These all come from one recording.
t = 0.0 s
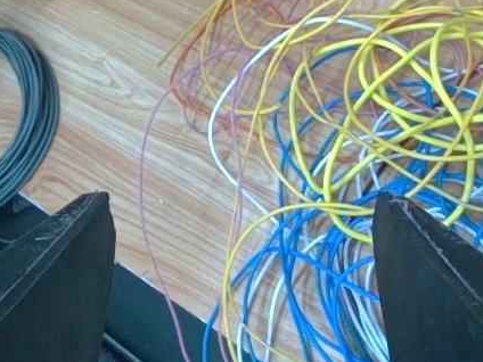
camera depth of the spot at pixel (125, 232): 0.384 meters
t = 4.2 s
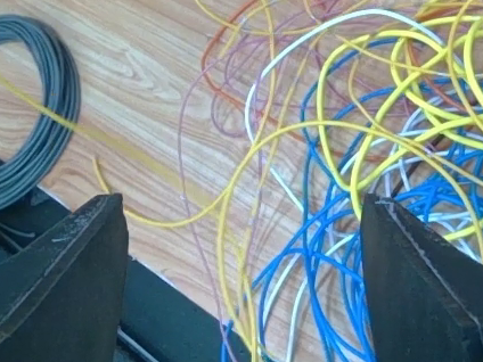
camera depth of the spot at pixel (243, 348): 0.334 meters
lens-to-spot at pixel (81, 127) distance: 0.409 meters
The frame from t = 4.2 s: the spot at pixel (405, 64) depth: 0.297 meters
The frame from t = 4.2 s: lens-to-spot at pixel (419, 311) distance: 0.098 meters
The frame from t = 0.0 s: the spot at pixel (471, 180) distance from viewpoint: 0.290 meters
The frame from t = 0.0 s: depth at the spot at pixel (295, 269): 0.335 meters
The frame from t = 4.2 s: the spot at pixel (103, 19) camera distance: 0.421 meters
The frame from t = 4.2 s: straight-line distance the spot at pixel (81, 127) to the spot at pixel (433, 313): 0.341 meters
